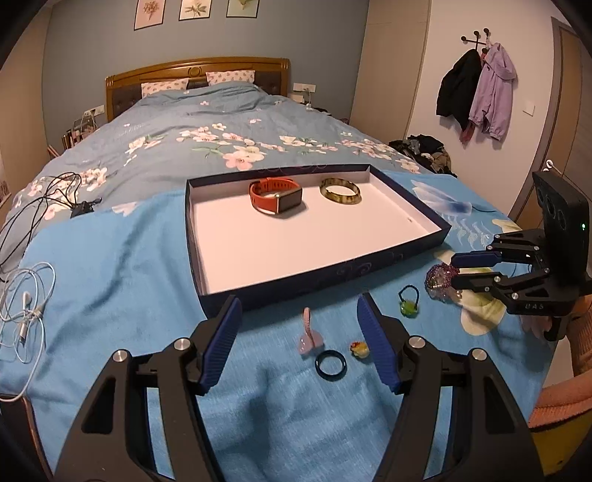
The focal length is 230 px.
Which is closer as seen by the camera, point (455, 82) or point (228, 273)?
point (228, 273)

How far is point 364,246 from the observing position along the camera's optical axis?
0.248m

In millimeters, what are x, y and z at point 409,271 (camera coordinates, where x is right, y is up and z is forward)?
(122, -33, 225)

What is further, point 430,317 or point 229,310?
point 430,317

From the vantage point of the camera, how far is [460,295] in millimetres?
203

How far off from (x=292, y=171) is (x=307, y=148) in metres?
0.479

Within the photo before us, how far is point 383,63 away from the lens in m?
1.674

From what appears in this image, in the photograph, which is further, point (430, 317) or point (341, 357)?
point (430, 317)

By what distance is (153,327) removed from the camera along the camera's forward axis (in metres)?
0.144

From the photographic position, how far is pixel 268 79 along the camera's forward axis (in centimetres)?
175.4

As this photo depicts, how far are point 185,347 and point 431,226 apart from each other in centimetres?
31.7

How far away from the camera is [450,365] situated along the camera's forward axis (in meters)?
0.061

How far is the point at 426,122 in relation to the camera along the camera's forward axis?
1518mm

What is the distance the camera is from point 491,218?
36.5 centimetres

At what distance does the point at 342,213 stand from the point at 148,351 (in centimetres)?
26.4

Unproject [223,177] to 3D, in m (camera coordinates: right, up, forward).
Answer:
(-0.096, 0.084, 0.284)

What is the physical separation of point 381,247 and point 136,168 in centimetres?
56.1

